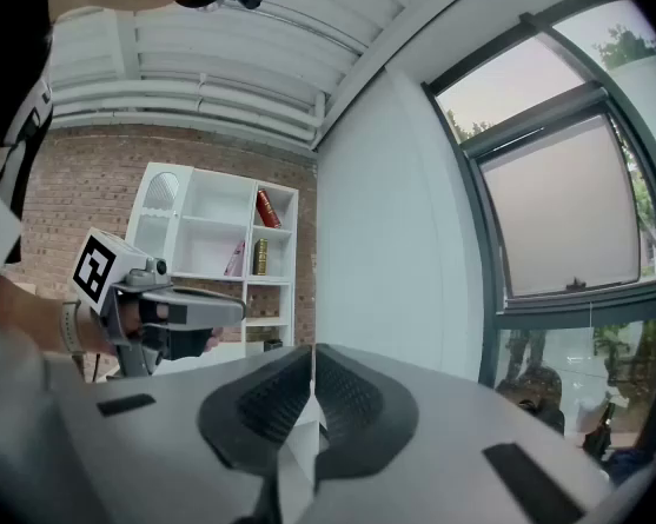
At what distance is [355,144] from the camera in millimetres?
1192

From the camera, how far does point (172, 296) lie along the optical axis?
127 millimetres

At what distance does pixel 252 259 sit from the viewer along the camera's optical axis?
1.081 m

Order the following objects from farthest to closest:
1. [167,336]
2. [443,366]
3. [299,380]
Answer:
[443,366] → [167,336] → [299,380]

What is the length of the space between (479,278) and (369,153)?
0.956 meters

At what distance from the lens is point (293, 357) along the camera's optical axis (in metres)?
0.092

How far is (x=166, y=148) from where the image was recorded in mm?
963

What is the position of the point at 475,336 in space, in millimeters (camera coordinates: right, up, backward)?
(562, -279, -547)

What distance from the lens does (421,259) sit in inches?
28.25

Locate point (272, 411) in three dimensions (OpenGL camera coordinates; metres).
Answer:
(-0.025, -0.070, -0.066)

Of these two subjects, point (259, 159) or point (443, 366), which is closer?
point (443, 366)

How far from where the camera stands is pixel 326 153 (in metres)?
1.562

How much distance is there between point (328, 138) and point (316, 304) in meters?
1.594

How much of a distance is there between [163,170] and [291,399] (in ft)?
4.218

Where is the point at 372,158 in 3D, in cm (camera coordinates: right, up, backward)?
(29.0, 65.5, -102.6)

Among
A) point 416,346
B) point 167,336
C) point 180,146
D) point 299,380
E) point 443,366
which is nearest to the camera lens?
point 299,380

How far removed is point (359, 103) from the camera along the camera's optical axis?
3.803ft

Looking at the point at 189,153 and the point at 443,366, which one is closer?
the point at 443,366

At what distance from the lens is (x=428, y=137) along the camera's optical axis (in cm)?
67.9

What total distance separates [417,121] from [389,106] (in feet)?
1.083

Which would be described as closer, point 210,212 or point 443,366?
point 443,366

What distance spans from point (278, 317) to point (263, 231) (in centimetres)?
60.5

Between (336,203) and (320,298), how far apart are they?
0.766m
